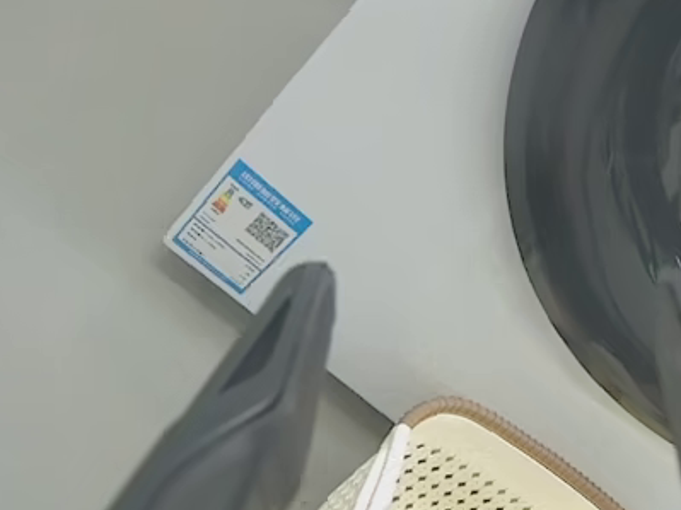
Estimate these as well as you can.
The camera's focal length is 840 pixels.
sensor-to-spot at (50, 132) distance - 68.5 cm
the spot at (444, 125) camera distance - 49.8 cm
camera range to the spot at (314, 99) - 52.0 cm
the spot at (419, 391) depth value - 64.6 cm
